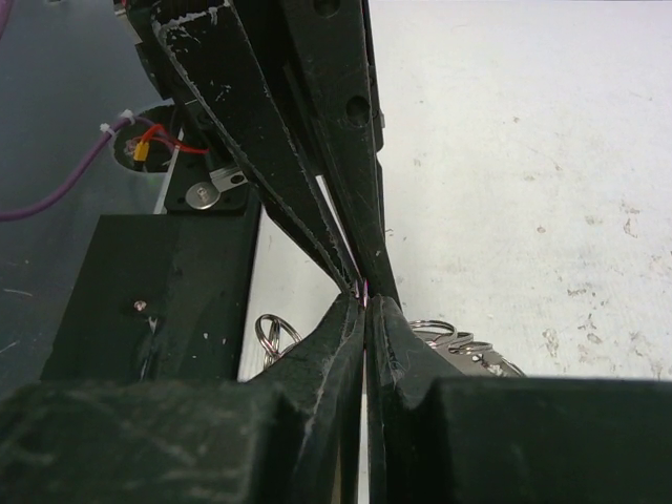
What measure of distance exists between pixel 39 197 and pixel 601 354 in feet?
1.59

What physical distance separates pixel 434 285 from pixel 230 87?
25.8 centimetres

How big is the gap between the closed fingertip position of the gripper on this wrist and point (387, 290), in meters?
0.02

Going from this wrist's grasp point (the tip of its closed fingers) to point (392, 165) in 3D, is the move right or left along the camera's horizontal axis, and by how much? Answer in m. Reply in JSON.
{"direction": "right", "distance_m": 0.044}

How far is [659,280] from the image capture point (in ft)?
1.12

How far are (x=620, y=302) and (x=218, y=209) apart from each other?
1.092 ft

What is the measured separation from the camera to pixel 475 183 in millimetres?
407

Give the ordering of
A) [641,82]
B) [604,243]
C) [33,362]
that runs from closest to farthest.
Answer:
[33,362] → [604,243] → [641,82]

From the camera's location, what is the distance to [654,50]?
1.652 feet

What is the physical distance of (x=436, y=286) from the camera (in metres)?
0.35

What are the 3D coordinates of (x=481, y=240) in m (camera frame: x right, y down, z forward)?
(0.122, -0.009, 0.373)

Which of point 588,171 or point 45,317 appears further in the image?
point 588,171

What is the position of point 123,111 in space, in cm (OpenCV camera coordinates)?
(-21.4, -14.2, 47.9)

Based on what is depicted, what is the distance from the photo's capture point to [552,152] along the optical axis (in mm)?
423

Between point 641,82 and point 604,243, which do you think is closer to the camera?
point 604,243

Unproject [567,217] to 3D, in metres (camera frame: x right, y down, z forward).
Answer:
(0.202, -0.030, 0.381)

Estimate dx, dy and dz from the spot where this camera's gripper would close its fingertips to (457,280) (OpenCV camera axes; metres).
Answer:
(0.087, 0.005, 0.205)

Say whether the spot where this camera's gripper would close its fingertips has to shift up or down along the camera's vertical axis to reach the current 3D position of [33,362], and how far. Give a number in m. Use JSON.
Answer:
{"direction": "down", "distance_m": 0.061}

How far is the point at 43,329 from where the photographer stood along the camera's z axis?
35.5 centimetres

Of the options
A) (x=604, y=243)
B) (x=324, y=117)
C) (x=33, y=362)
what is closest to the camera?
(x=324, y=117)

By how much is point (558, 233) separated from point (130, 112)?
0.43 meters

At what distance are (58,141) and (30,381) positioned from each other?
0.796ft

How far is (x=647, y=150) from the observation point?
41.8 cm

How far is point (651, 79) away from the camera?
47.6 centimetres

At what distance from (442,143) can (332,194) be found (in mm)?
312

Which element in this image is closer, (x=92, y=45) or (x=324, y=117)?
(x=324, y=117)

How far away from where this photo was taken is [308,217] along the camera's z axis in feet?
0.50
